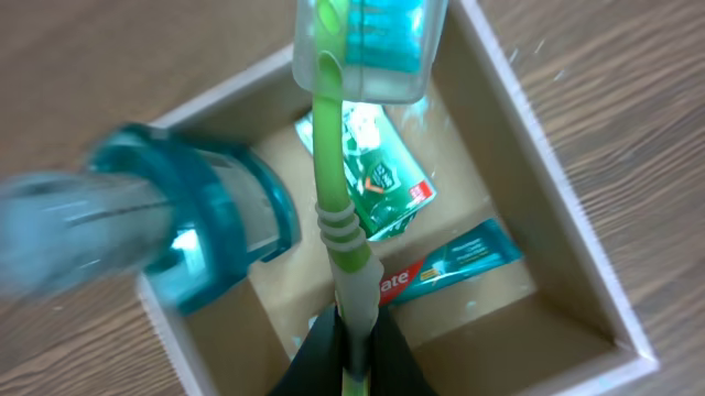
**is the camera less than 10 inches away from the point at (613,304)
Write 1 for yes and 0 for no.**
1

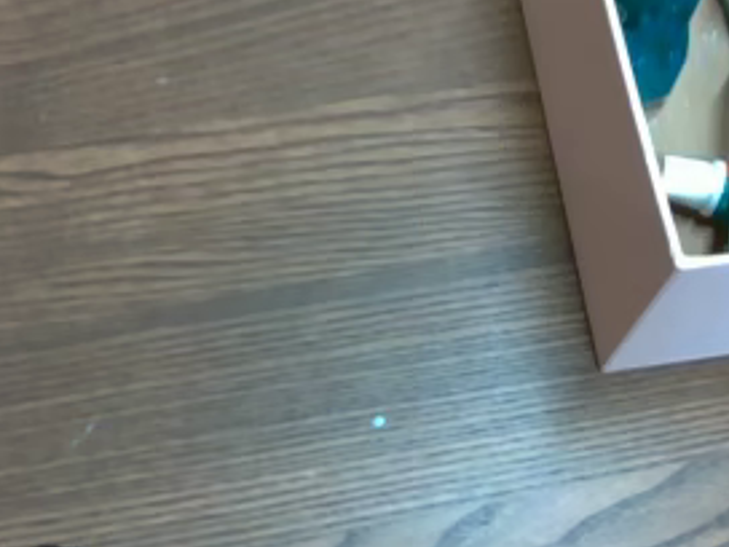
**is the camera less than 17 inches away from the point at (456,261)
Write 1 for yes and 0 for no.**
1

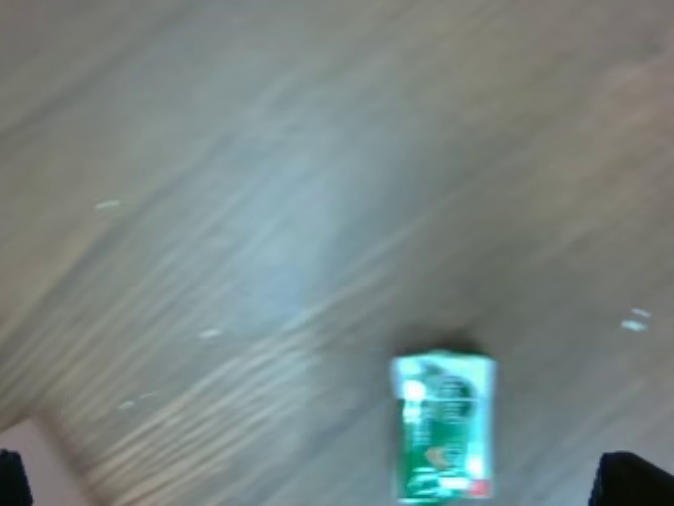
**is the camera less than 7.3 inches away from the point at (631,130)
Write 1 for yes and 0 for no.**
0

